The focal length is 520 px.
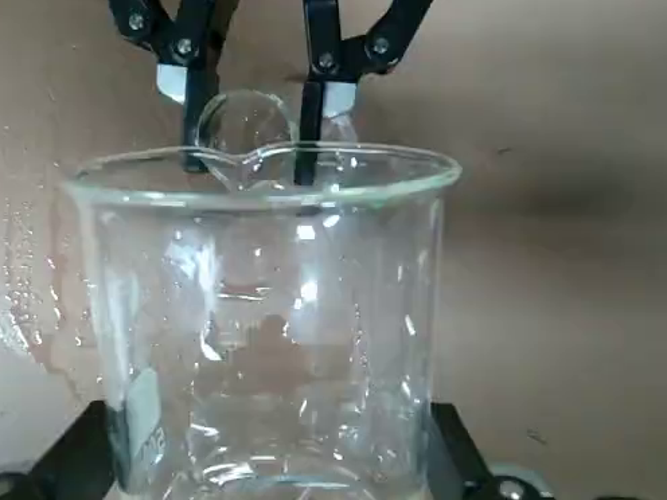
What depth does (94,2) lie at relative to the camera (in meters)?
0.31

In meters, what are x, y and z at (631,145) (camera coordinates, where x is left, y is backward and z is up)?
(-0.194, -0.349, 0.068)

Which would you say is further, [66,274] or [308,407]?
[66,274]

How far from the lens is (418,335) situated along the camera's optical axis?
33.8cm

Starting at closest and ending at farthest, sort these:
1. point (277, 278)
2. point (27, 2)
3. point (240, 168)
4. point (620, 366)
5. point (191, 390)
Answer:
point (240, 168), point (191, 390), point (277, 278), point (27, 2), point (620, 366)

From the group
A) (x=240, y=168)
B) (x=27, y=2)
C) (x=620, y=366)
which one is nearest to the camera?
(x=240, y=168)

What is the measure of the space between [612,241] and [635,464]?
16.8cm

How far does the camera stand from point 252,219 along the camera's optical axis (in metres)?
0.24

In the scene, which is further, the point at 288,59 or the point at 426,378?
the point at 426,378

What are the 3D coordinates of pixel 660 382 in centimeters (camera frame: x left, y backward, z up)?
(-23.1, -38.1, -9.4)

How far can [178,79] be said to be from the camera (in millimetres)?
170

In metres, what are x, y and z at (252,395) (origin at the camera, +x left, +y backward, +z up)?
(0.041, -0.261, -0.073)

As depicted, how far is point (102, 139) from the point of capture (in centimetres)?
32.7

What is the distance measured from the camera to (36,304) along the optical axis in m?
0.34

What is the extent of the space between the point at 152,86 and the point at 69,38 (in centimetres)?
5.9

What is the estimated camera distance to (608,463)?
1.281ft

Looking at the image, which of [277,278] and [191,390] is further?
[277,278]

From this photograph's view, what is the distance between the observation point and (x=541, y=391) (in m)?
0.38

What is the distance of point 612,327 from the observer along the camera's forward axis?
0.37m

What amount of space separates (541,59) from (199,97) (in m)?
0.25

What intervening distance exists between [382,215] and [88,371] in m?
0.23

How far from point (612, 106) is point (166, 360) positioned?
0.31 m

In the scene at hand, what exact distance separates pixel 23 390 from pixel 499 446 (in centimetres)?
34.1
